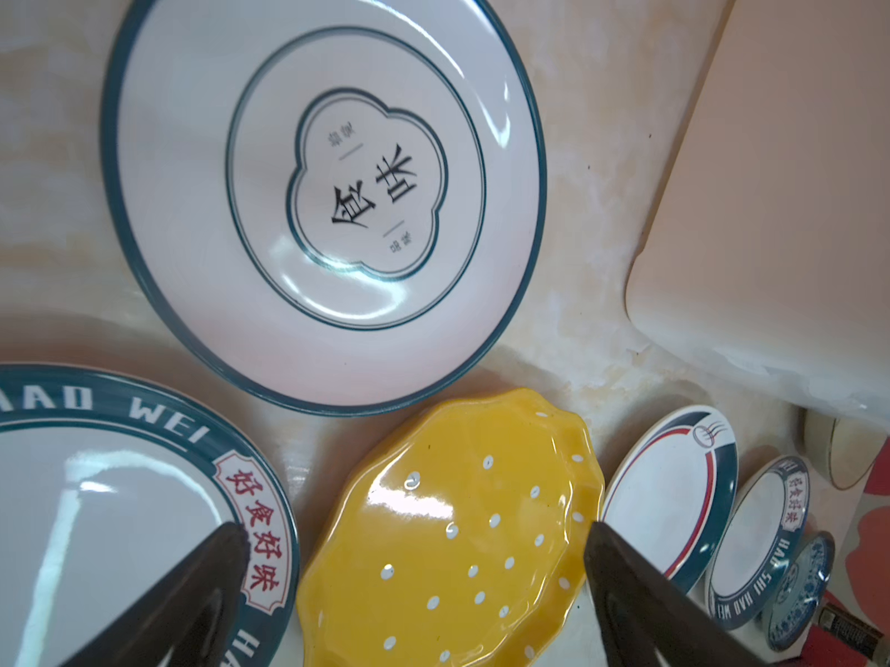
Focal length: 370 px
If you use the yellow scalloped plate located at column 446, row 575 as a reference, is the lettered plate located at column 668, row 503 on the left or the right in the photo?
right
Camera-relative depth: does the lettered plate located at column 668, row 503 move closer or farther to get to the yellow scalloped plate located at column 446, row 575?
closer
